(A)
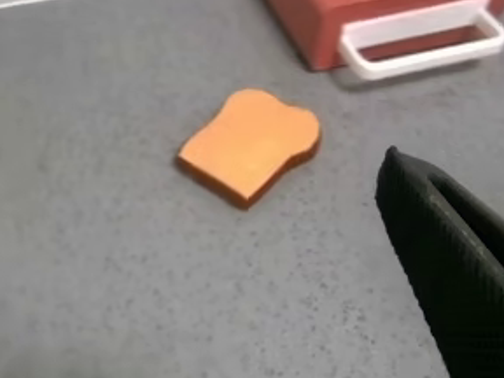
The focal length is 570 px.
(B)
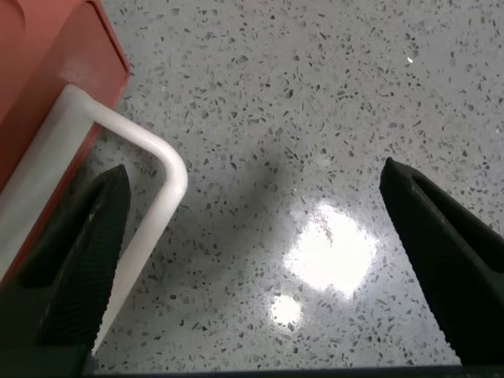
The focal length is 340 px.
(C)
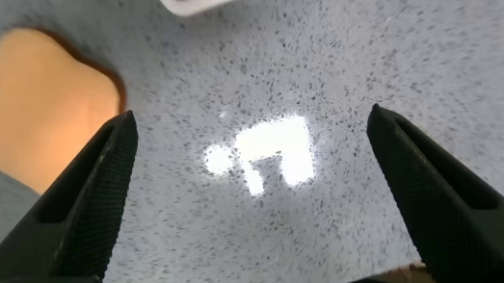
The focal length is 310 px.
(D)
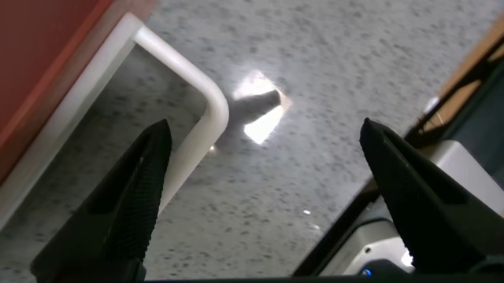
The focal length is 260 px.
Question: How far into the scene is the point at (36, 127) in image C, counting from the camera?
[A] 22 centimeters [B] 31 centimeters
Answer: [A]

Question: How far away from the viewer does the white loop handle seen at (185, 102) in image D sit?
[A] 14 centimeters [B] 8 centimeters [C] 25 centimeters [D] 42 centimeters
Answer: [A]

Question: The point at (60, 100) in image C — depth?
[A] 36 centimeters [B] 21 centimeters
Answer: [B]

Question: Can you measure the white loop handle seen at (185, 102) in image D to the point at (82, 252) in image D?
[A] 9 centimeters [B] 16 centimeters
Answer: [A]

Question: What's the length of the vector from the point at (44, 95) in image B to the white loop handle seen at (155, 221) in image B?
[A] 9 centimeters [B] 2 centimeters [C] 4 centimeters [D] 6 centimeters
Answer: [D]

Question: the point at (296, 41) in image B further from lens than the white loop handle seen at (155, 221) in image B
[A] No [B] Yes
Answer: [B]

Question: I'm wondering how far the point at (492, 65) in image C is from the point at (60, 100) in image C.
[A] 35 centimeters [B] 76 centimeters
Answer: [A]

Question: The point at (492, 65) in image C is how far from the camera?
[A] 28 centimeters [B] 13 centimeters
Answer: [A]

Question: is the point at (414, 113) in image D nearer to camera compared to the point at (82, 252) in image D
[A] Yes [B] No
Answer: [B]

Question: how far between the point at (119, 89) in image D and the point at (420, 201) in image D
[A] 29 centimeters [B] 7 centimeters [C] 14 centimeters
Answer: [C]

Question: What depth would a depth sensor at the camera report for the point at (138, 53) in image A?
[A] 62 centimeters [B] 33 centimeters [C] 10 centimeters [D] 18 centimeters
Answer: [A]

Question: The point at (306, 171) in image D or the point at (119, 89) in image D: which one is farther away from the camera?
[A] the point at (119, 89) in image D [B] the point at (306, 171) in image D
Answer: [B]

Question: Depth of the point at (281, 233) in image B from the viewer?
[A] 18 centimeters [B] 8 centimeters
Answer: [A]

